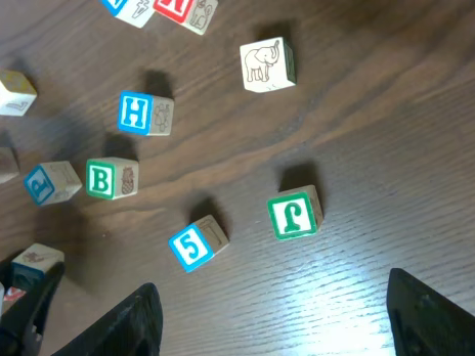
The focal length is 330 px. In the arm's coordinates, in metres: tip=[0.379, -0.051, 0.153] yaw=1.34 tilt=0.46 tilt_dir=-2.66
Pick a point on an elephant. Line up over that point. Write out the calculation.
Elephant: at (262, 56)
Going straight down, the gripper lands at: (330, 210)
Offset right in the picture ≈ -0.042 m
Offset up in the picture ≈ 0.106 m
Picture right, in the arm's axes = (cos(yaw), sin(yaw)) = (cos(1.34), sin(1.34)) = (0.229, 0.973)
Picture up, in the arm's axes = (-sin(yaw), cos(yaw)) = (-0.973, 0.229)
Move = offset right * picture right + offset up * picture up = -0.042 * (0.229, 0.973) + 0.106 * (-0.973, 0.229) = (-0.113, -0.017) m
New position = tip + move = (0.379, -0.051) + (-0.113, -0.017) = (0.266, -0.068) m
Distance to move = sqrt((-0.113)^2 + (-0.017)^2) = 0.114 m
Already lined up (within 0.02 m)? 0.114 >= 0.02, so no
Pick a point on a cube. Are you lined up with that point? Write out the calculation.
Cube: at (294, 208)
Going straight down, the gripper lands at: (330, 210)
Offset right in the picture ≈ -0.021 m
Offset up in the picture ≈ 0.005 m
Picture right, in the arm's axes = (cos(yaw), sin(yaw)) = (cos(1.34), sin(1.34)) = (0.229, 0.973)
Picture up, in the arm's axes = (-sin(yaw), cos(yaw)) = (-0.973, 0.229)
Move = offset right * picture right + offset up * picture up = -0.021 * (0.229, 0.973) + 0.005 * (-0.973, 0.229) = (-0.010, -0.019) m
New position = tip + move = (0.379, -0.051) + (-0.010, -0.019) = (0.369, -0.070) m
Distance to move = sqrt((-0.010)^2 + (-0.019)^2) = 0.021 m
Lined up (within 0.02 m)? 0.021 >= 0.02, so no
